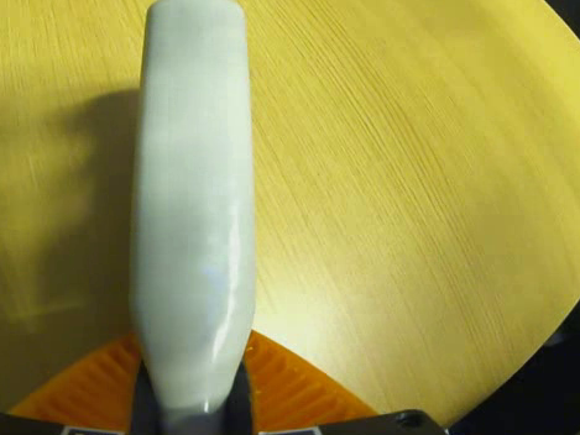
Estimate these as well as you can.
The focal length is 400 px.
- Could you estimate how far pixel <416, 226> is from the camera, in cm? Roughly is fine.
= 23
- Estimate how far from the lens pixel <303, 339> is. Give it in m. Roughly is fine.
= 0.19
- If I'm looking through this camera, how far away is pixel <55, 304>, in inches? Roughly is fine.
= 6
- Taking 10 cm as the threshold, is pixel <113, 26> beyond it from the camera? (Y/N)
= Y
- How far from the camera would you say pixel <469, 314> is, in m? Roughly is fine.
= 0.23
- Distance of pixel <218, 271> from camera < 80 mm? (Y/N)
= N
